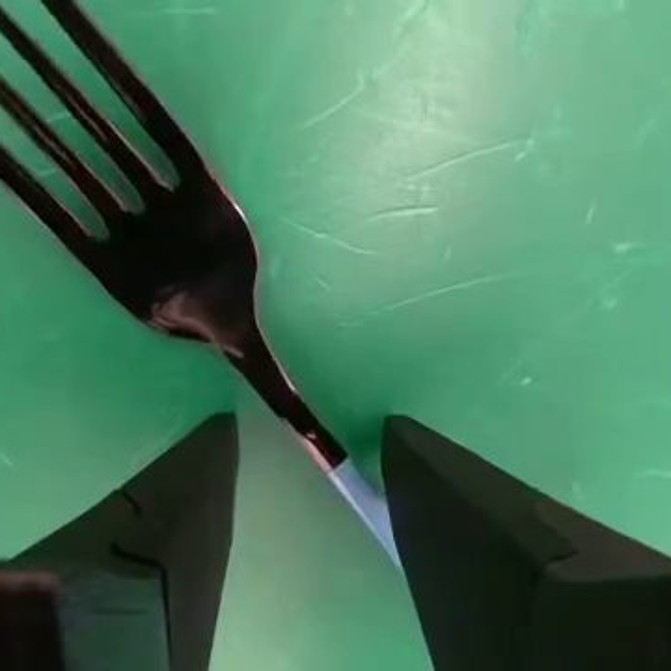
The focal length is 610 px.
- Tell me whether the hand should shift up or down, as the wrist camera sees it, to point at the light-blue fork near (191, 280).
- up
- Where does the light-blue fork near (191, 280) sit, left or right, with respect to the gripper?
- left
